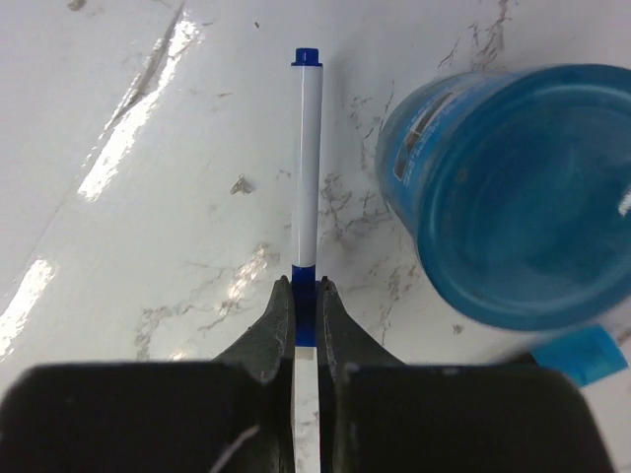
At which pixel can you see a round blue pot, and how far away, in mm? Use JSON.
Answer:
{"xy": [513, 197], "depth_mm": 86}

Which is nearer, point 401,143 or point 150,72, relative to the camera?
point 401,143

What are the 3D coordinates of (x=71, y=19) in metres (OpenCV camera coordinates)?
(-0.086, -0.077, 0.135)

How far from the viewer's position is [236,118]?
14.7cm

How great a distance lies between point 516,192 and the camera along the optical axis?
0.09 m

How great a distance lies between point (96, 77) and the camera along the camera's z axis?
0.14 meters

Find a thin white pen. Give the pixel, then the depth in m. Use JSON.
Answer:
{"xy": [309, 168], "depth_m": 0.122}

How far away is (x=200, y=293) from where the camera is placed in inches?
6.90

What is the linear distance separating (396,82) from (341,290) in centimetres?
8.9

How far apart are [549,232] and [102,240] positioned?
6.53 inches

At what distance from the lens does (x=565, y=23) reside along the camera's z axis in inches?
5.30

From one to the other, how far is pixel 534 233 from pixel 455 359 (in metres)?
0.12

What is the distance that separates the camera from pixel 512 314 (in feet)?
0.32

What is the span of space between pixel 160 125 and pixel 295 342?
0.347ft

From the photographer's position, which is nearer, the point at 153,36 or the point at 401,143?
the point at 401,143

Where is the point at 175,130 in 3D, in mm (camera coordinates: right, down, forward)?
(-54, -42, 149)

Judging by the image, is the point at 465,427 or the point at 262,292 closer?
the point at 465,427

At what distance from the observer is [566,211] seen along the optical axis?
0.09 meters

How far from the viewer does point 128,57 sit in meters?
0.14
